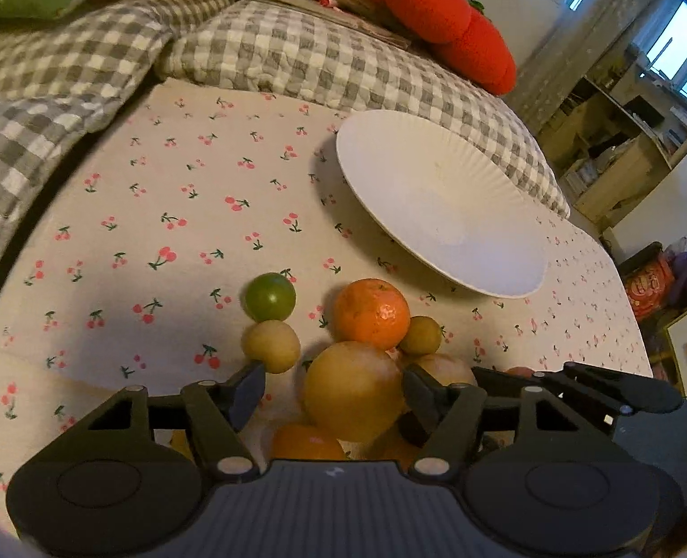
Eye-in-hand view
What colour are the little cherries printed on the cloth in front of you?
Red

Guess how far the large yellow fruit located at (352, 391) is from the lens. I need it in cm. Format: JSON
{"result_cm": 14.5}

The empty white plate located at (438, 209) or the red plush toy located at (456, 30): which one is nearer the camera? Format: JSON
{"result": "empty white plate"}

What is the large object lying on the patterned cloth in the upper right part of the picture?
It is an empty white plate.

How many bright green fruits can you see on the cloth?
Just one

